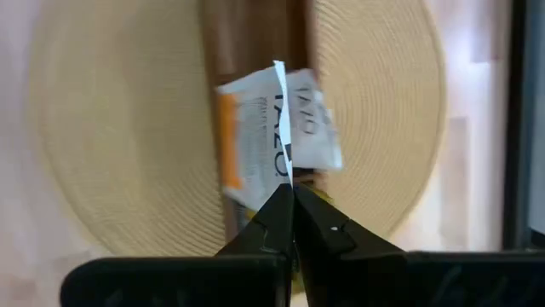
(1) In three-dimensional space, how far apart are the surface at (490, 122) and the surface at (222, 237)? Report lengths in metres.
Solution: 0.320 m
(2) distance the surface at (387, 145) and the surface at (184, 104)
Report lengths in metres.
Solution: 0.200 m
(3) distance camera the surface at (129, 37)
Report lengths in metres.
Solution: 0.207 m
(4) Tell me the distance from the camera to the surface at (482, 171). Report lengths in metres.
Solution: 0.324 m
